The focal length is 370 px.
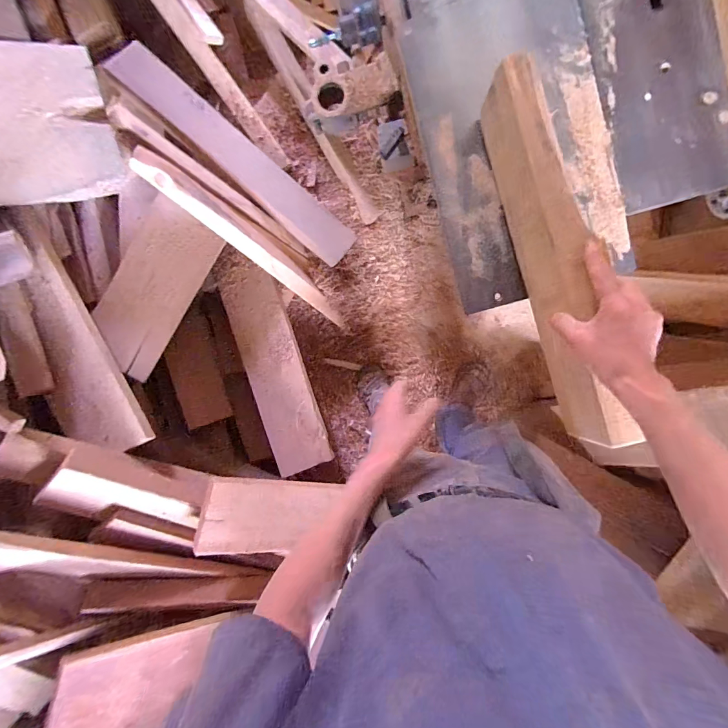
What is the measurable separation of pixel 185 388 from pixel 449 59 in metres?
1.054

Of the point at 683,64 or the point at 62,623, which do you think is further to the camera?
the point at 62,623

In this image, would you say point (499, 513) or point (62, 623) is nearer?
point (499, 513)

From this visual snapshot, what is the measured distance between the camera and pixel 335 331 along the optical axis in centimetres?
132.0

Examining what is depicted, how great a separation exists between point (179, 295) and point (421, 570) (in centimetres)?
102.4

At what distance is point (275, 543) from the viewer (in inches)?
40.66

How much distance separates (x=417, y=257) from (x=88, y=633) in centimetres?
134.5

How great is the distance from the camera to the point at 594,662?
9.18 inches

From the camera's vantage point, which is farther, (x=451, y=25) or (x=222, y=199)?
(x=222, y=199)

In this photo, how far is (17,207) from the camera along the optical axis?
0.861 meters

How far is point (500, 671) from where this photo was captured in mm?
232

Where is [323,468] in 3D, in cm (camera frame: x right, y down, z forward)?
(-14.5, 37.5, 134.4)

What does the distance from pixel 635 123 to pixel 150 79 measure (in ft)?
3.534

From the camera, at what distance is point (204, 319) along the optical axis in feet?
3.851

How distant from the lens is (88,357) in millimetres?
894

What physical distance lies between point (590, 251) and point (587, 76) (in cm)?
32.8

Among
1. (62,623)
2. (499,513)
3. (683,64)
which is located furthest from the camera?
(62,623)

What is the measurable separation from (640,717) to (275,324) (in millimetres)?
1089

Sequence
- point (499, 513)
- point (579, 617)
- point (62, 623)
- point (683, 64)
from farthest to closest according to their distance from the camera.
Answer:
1. point (62, 623)
2. point (683, 64)
3. point (499, 513)
4. point (579, 617)

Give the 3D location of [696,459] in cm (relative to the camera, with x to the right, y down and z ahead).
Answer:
(31.0, 8.9, 34.9)

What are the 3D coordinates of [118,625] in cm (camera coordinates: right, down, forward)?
(-65.5, 69.8, 99.8)

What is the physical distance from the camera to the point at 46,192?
83.2cm

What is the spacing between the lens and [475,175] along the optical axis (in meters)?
0.583
